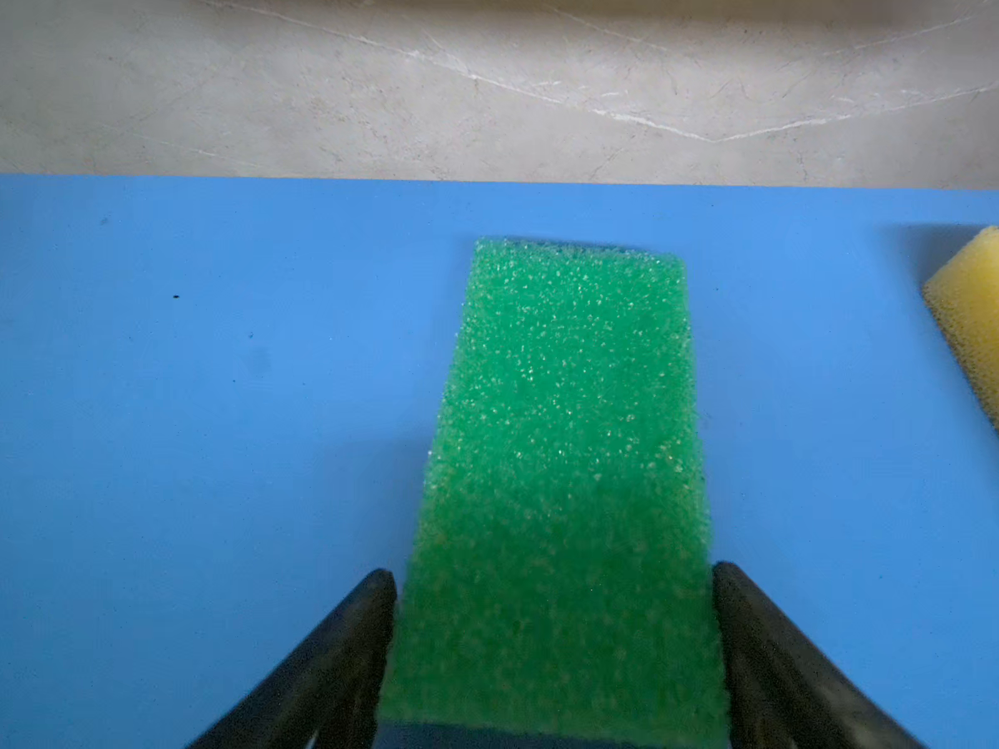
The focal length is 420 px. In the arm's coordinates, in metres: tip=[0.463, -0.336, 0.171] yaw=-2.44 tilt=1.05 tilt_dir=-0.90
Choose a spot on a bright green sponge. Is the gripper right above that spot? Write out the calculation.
Bright green sponge: at (564, 467)
Where the gripper would land: (552, 595)
Error right in the picture ≈ 0.001 m
Error up in the picture ≈ 0.023 m
Picture right, in the arm's axes = (cos(yaw), sin(yaw)) = (cos(-2.44), sin(-2.44)) = (-0.764, -0.645)
Picture up, in the arm's axes = (-sin(yaw), cos(yaw)) = (0.645, -0.764)
Move = error right × picture right + error up × picture up = 0.001 × (-0.764, -0.645) + 0.023 × (0.645, -0.764) = (0.014, -0.018) m
Target = tip + move = (0.463, -0.336) + (0.014, -0.018) = (0.477, -0.354) m
Distance to move = √(0.014² + (-0.018)²) = 0.023 m
Lined up (within 0.02 m)? 0.023 ≥ 0.02, so no
